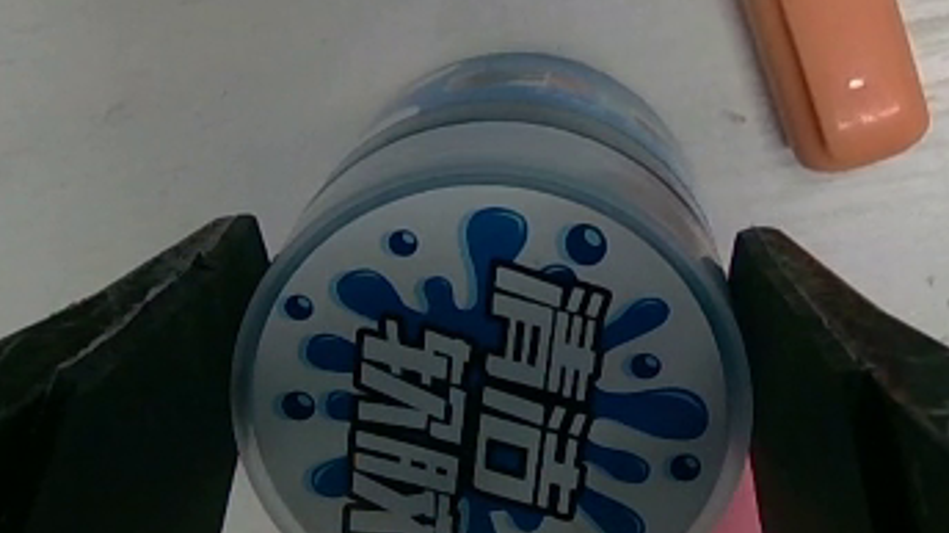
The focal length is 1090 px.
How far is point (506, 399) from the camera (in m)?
0.131
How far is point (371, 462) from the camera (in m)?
0.135
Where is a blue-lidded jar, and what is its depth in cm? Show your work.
Pixel: (492, 407)
Edges: (239, 435), (720, 275)
Apparent span = sqrt((720 - 239)^2 + (435 - 275)^2) = 507 px
Actual span: about 6.3 cm
Distance from the camera = focal length * actual span / apparent span = 1090 * 6.3 / 507 = 13.5 cm
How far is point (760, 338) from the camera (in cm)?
12.8
